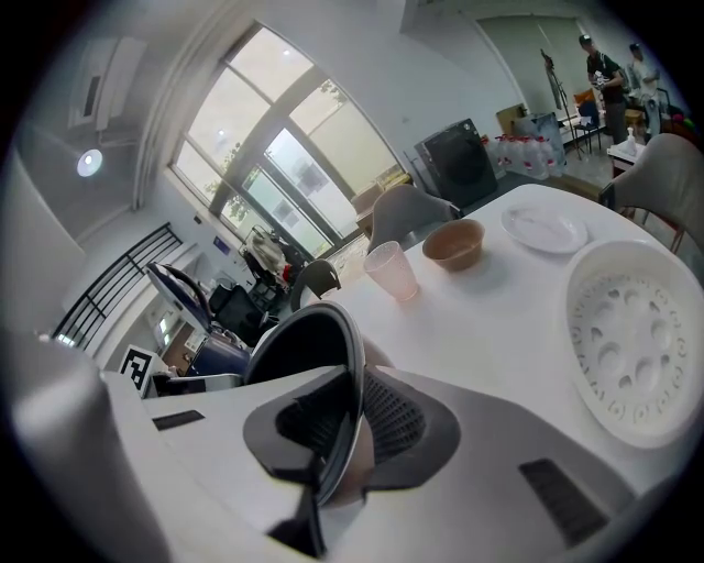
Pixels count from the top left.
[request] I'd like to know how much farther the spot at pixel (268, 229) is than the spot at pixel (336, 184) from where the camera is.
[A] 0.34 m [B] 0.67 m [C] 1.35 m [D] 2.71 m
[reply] [B]
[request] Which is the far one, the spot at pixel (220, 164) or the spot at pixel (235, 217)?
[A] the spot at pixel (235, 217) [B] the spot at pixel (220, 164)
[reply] [A]
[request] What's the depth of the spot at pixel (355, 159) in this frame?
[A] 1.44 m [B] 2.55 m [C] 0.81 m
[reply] [B]
